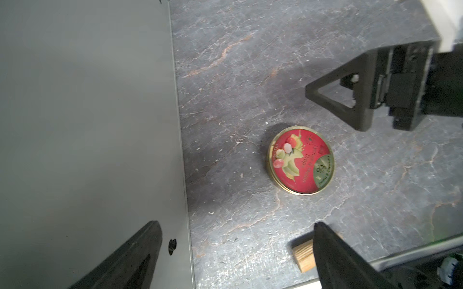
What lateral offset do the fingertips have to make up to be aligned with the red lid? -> Right by 10.2 cm.
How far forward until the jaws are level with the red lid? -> Approximately 14.2 cm.
